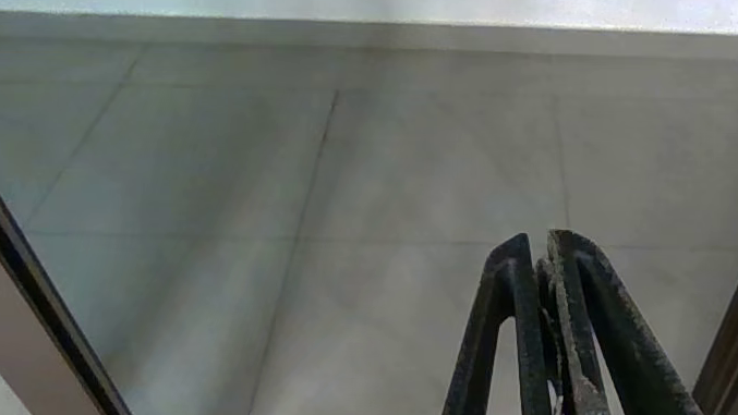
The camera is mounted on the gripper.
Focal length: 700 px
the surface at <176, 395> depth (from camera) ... 132.3cm
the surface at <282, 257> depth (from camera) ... 153.3cm
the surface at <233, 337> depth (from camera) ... 140.2cm
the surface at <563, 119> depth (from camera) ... 177.3cm
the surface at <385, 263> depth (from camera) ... 149.2cm
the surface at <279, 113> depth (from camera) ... 188.5cm
